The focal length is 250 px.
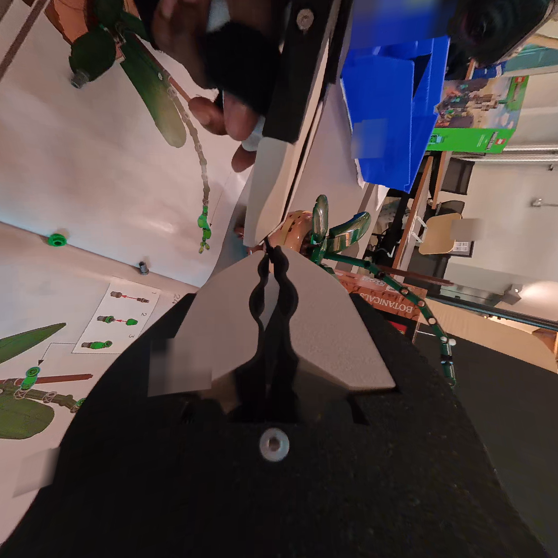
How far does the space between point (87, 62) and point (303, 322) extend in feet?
0.585

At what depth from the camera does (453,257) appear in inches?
168.46

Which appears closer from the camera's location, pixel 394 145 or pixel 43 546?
pixel 43 546

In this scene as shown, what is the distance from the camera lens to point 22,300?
135mm

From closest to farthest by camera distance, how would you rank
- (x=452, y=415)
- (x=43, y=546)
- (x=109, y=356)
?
(x=43, y=546), (x=452, y=415), (x=109, y=356)

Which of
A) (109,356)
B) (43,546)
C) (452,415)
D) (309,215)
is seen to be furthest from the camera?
(309,215)

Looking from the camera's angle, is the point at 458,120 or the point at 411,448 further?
the point at 458,120

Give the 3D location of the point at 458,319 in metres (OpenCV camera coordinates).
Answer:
(0.294, 0.065, 0.420)

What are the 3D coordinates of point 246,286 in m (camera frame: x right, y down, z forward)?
(-0.013, 0.003, 0.098)

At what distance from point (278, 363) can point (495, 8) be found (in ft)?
1.164

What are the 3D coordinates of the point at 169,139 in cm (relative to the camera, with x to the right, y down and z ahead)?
(-8.0, -10.3, 17.8)

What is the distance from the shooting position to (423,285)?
2.404 metres

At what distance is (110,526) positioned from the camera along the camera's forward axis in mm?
41

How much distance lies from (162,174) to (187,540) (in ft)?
0.646

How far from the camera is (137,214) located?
0.571ft

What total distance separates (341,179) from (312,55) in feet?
1.343

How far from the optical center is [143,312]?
0.199 meters

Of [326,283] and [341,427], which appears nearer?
[341,427]

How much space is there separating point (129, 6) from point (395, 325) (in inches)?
14.61

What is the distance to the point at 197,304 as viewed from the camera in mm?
89

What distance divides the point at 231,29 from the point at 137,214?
0.124 m

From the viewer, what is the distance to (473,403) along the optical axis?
0.376 metres

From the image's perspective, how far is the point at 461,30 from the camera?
11.9cm
